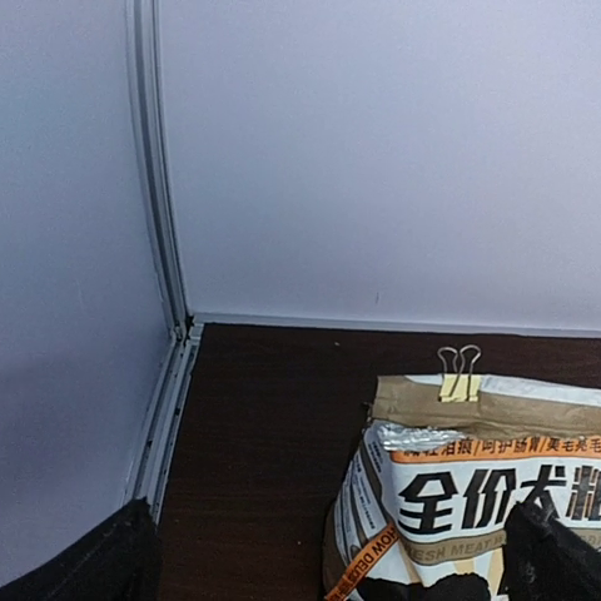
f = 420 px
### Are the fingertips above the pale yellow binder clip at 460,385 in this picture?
No.

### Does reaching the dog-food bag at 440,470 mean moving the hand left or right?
Right.

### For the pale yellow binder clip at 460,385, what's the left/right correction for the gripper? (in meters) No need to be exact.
0.07 m right.

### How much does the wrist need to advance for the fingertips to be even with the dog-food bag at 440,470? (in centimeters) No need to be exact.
Around 11 cm.

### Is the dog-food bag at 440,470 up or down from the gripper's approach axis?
Down.

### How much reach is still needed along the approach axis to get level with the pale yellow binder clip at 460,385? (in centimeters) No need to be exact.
Around 13 cm.

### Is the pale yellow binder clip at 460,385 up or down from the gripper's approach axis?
Down.

